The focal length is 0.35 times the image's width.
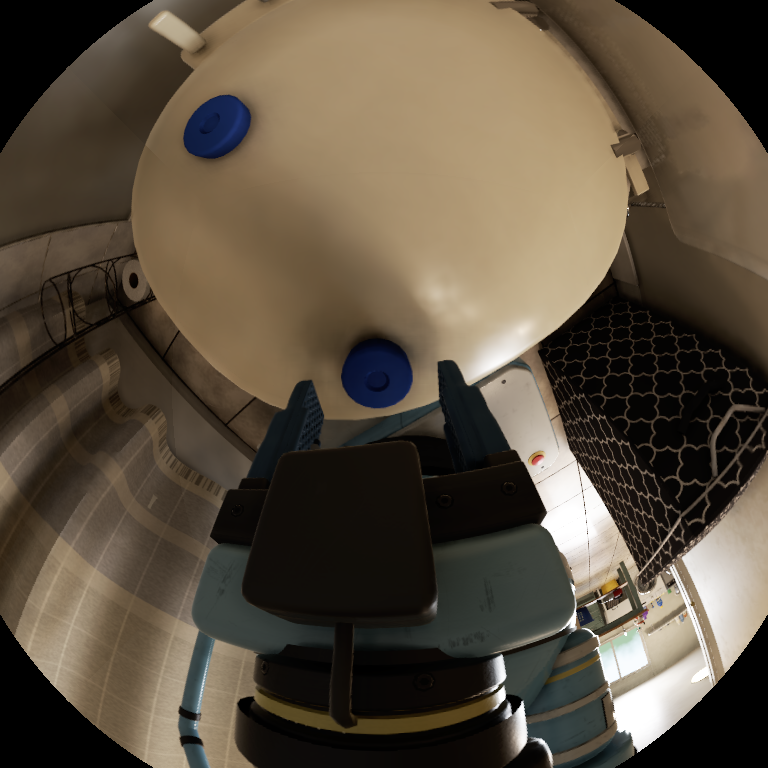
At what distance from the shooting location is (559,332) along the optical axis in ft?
1.986

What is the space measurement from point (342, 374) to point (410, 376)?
42 millimetres

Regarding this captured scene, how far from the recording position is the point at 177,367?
2.169ft

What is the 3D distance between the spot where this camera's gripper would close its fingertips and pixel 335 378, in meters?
0.042

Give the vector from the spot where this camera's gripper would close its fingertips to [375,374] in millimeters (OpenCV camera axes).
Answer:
(-1, -10, 9)

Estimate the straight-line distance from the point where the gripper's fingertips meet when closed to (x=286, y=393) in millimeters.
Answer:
78

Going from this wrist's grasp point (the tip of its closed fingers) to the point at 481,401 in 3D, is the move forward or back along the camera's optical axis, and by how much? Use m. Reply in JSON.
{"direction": "back", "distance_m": 0.047}

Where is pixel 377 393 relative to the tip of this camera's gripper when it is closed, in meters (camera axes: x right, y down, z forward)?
(0.000, 0.002, 0.014)

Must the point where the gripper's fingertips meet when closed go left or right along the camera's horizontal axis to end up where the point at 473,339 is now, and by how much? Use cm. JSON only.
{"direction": "right", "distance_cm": 6.4}

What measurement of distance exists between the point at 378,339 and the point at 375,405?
4.3 centimetres

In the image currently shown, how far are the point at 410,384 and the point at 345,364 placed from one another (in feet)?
0.139

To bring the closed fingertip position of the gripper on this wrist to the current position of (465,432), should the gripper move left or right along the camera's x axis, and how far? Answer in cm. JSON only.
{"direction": "right", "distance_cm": 3.5}

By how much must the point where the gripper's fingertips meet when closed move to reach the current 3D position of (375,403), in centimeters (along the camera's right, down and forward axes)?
(-0.2, 0.9, 1.8)

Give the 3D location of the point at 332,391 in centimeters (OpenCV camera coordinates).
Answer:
(-3.7, 0.5, 19.3)

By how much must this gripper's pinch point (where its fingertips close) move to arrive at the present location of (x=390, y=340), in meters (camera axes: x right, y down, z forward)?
(0.008, -0.032, 0.013)

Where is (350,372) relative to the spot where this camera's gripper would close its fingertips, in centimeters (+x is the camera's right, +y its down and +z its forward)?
(-1.7, -1.1, 0.6)

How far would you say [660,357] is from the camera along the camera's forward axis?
13.31 inches

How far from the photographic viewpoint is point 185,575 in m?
0.343

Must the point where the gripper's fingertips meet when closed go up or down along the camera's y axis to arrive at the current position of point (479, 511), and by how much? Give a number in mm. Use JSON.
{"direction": "down", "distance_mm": 28}

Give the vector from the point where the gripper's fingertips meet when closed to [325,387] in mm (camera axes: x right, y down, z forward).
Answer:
(-38, -1, 33)
